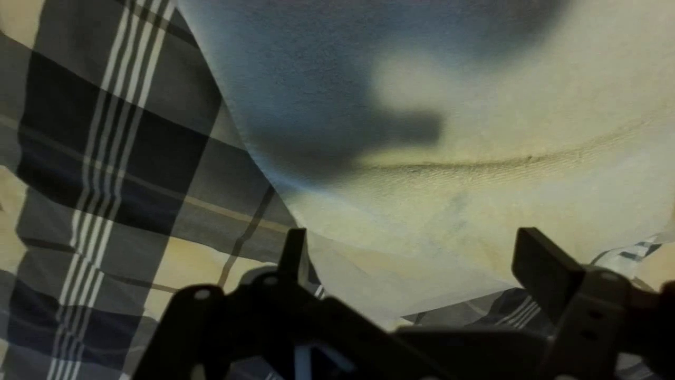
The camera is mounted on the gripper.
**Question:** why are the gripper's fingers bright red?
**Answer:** they're black, not red

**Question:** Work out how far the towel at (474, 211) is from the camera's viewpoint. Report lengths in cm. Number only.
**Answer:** 35.0

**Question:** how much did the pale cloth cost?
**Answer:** i can't tell its price from a photo.

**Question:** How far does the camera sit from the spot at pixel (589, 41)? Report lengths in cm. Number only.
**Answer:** 29.2

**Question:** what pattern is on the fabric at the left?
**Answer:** plaid with stripes

